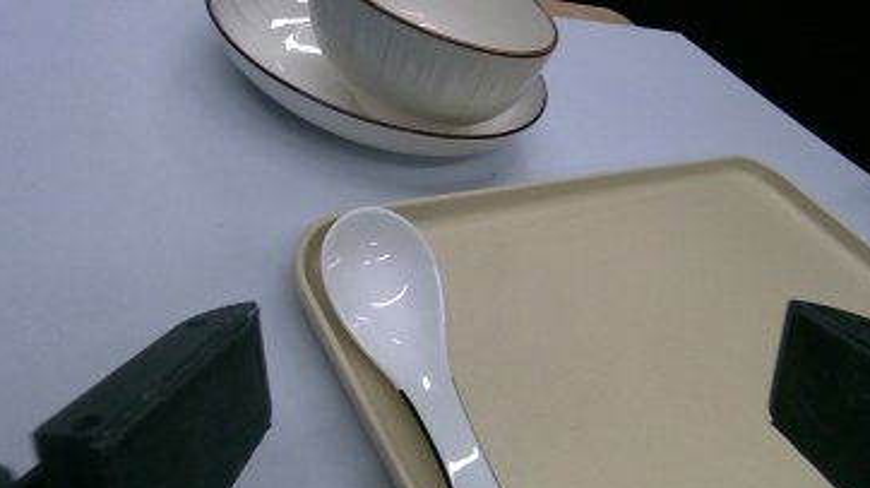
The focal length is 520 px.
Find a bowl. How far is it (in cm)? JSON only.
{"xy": [436, 46], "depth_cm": 19.6}
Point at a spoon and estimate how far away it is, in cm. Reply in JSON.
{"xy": [404, 325], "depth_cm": 17.3}
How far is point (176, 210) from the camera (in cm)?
18.9
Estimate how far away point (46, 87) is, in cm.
21.0
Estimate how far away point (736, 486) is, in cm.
18.8
